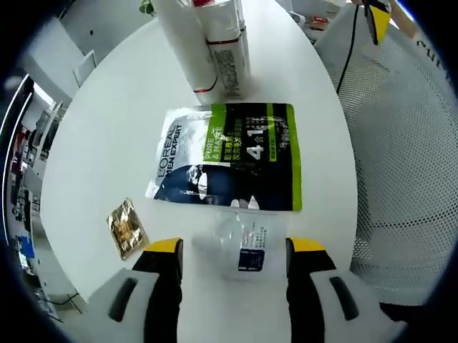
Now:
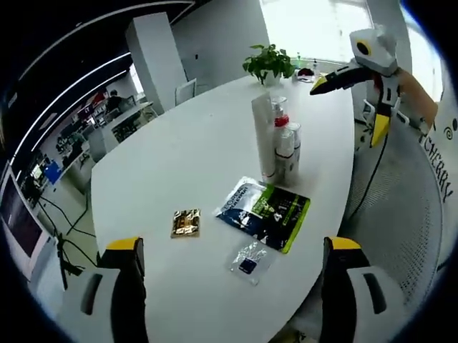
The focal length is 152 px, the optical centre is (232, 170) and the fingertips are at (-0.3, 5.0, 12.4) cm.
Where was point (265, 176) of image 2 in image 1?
[201, 94]
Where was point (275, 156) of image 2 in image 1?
[210, 48]
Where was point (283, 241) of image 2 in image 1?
[286, 192]
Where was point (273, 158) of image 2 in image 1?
[207, 51]
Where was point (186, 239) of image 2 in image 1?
[138, 256]
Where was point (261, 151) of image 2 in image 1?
[181, 51]
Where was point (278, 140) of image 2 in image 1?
[205, 22]
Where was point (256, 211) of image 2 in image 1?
[214, 158]
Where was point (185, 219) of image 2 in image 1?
[121, 224]
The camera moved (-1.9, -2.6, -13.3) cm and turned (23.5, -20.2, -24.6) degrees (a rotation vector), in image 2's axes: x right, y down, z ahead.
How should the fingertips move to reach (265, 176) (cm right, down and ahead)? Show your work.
Same point in image 1: (201, 94)
Lens distortion: too large to triangulate
Depth ≈ 29.9 cm
Right of the camera = (x − centre x) × depth / focal length = (265 − 232) × 29.9 / 152 = 6.5 cm
Down from the camera = (y − centre y) × depth / focal length = (176 − 170) × 29.9 / 152 = 1.2 cm
Offset = (right, down, depth) − fingertips = (6.5, 1.2, 29.9) − (-0.3, 5.0, 12.4) = (6.8, -3.8, 17.5) cm
Is that point where the fingertips would close? no
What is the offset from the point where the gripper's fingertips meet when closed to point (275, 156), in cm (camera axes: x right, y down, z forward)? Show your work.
Same point in image 1: (210, 48)
Lens distortion: large, but it has little effect on this depth
Corrected for the turn = (210, 48) rotated by (-23.5, 20.2, 24.6) degrees = (296, 136)
Disparity in x = 296 − 275 = 21 px
Pixels from centre = 296 − 232 = 64 px
Depth = (focal length × move right − pixels from centre × move ahead) / disparity = (152 × (-1.9) − 64 × (-13.3)) / 21 = (-288.8 − (-851.2)) / 21 = 562.4 / 21 = 26.8 cm
Right of the camera ≈ 7.9 cm
Down from the camera ≈ -2.6 cm
Offset = (right, down, depth) − fingertips = (7.9, -2.6, 26.8) − (-0.3, 5.0, 12.4) = (8.2, -7.6, 14.4) cm
Is that point where the fingertips would close? no
